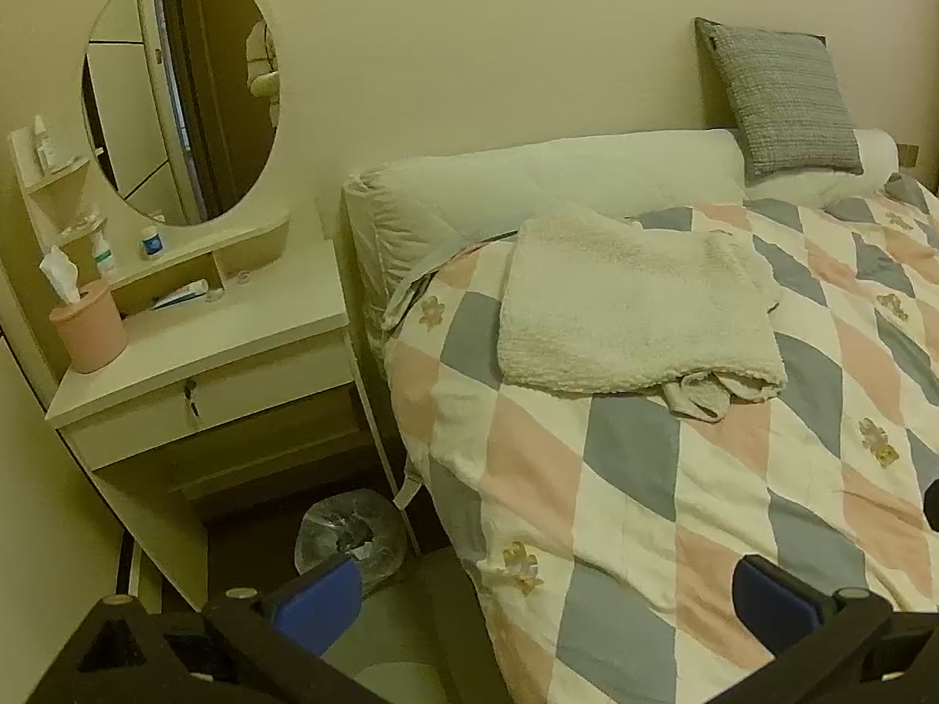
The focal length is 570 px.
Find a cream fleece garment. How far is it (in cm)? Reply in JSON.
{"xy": [628, 309], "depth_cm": 78.9}
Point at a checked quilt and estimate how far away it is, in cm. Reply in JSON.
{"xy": [826, 423], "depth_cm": 72.8}
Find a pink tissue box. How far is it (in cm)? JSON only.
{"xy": [89, 327], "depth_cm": 76.5}
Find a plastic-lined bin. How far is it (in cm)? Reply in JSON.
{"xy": [350, 526], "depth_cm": 126.3}
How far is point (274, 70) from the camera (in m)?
0.864
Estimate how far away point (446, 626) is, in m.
1.178
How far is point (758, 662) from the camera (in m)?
0.520
